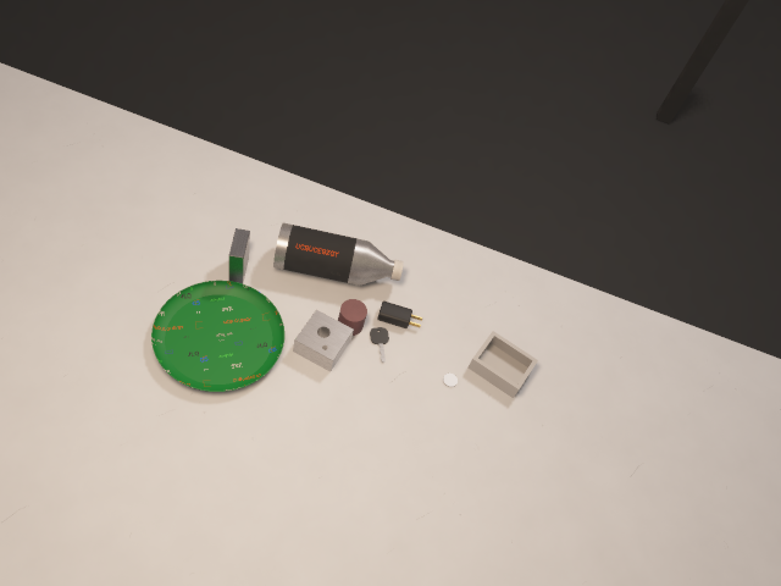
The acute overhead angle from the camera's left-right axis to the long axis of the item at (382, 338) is 82 degrees.
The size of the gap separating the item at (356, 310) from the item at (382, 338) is 0.011 m.
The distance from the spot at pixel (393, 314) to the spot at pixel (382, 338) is 0.039 m.
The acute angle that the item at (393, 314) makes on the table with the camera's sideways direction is 13 degrees.
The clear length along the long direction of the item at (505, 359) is 0.065 m.
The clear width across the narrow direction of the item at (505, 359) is 0.049 m.
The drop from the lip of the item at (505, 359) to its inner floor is 0.020 m.
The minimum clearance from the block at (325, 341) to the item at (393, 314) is 0.052 m.
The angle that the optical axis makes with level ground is 53 degrees.
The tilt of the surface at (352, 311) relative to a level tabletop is 0 degrees.
